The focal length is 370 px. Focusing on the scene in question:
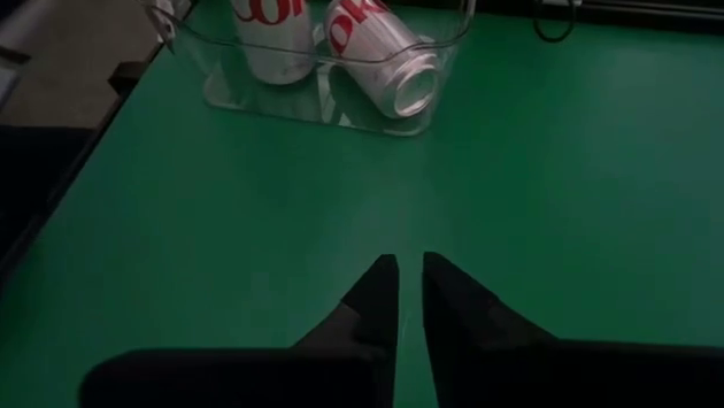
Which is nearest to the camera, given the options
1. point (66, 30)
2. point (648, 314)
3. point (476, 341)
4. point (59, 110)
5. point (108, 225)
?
point (476, 341)

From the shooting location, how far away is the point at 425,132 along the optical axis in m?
0.35

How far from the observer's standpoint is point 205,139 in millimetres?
347

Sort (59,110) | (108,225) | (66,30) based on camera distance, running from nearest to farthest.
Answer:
(108,225) → (59,110) → (66,30)

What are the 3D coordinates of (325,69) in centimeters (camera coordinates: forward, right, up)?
(38.9, -3.8, 13.9)

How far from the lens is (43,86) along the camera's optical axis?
62.48 inches

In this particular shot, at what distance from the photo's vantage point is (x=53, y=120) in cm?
149.0

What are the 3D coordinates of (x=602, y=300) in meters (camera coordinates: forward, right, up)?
(0.268, 0.174, -0.070)

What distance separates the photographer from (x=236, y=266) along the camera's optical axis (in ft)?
0.94

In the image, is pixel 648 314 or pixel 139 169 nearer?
pixel 648 314

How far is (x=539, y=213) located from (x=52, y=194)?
1.349 ft

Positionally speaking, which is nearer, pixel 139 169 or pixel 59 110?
pixel 139 169

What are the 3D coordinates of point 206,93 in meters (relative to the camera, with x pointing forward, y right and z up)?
(0.374, -0.156, 0.110)

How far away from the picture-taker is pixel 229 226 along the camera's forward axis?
0.991 ft

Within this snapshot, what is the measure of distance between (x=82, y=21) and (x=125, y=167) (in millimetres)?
2072

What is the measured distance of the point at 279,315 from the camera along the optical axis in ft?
0.87

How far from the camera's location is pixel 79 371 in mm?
249

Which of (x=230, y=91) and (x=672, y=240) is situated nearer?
(x=672, y=240)

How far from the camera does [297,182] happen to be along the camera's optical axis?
322mm

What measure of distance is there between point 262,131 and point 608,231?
1.012 ft

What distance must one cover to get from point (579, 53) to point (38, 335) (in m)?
0.55

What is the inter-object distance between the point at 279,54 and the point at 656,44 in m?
0.41

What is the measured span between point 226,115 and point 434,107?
0.660ft
